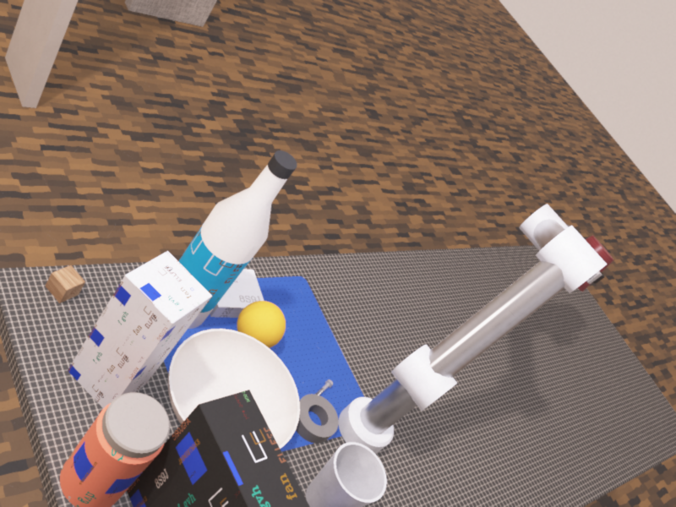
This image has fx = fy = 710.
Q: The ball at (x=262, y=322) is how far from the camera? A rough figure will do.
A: 98 cm
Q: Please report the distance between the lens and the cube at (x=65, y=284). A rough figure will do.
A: 89 cm
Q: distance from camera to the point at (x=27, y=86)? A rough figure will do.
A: 204 cm
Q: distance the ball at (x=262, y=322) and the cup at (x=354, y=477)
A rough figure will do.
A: 24 cm
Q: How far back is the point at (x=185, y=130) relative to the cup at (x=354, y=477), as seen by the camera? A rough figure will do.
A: 150 cm
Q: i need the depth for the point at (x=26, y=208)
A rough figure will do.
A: 186 cm
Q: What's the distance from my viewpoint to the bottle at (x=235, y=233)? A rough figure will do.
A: 86 cm
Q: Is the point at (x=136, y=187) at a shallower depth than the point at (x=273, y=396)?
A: no
